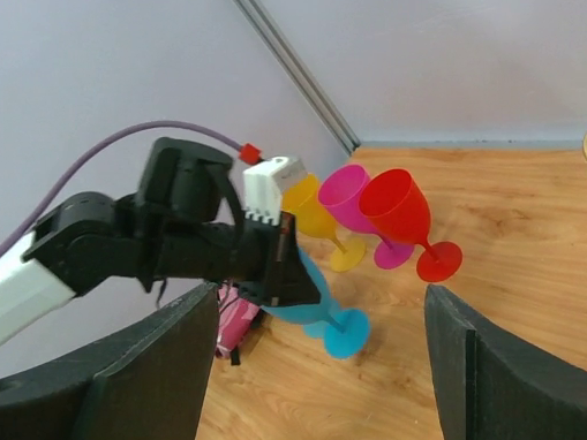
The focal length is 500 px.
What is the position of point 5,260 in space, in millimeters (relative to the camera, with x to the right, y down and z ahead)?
(-238, 34, 433)

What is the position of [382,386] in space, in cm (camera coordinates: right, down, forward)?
(12.0, 22.5, 65.4)

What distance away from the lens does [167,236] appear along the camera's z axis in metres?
0.443

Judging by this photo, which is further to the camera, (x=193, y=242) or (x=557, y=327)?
(x=557, y=327)

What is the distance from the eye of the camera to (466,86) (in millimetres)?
794

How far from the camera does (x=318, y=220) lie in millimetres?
778

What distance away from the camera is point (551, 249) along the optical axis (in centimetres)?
62.6

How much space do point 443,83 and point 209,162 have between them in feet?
1.763

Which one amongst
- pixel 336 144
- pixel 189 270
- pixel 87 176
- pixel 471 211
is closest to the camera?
pixel 189 270

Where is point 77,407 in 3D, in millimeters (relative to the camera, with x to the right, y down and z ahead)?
(-30, 26, 72)

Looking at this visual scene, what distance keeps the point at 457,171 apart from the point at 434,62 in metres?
0.186

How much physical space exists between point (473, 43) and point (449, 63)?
6.5cm

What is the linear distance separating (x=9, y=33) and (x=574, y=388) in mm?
858

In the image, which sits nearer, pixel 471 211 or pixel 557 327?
pixel 557 327

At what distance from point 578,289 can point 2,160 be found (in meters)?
0.808

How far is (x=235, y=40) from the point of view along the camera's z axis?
95.0 cm

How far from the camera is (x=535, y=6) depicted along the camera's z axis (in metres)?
0.614

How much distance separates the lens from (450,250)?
0.732 meters

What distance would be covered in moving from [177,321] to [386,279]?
690 mm

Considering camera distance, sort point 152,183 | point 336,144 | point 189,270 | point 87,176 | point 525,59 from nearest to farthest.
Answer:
point 152,183, point 189,270, point 525,59, point 87,176, point 336,144

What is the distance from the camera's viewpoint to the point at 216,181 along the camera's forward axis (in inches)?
17.39

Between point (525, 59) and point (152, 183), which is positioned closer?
point (152, 183)

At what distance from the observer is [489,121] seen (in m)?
0.825
